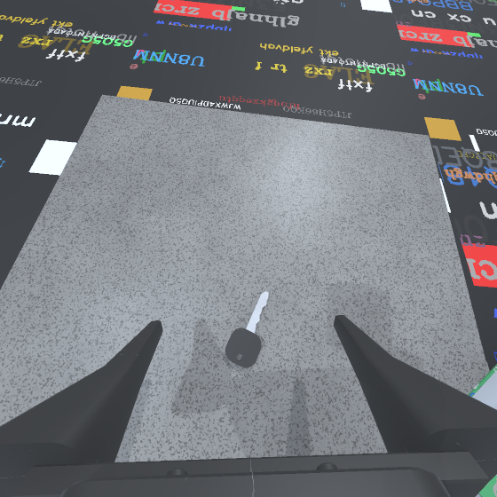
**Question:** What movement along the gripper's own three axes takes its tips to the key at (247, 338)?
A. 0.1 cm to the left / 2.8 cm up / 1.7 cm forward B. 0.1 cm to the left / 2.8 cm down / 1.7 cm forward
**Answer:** B.

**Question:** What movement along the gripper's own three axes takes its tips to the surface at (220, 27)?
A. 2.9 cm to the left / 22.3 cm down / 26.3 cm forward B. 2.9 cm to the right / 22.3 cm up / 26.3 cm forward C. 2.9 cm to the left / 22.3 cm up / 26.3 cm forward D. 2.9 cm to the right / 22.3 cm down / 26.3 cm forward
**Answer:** C.

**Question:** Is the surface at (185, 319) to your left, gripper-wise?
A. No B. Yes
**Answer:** B.

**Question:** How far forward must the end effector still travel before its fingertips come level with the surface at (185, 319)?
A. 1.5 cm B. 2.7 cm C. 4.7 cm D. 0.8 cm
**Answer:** B.

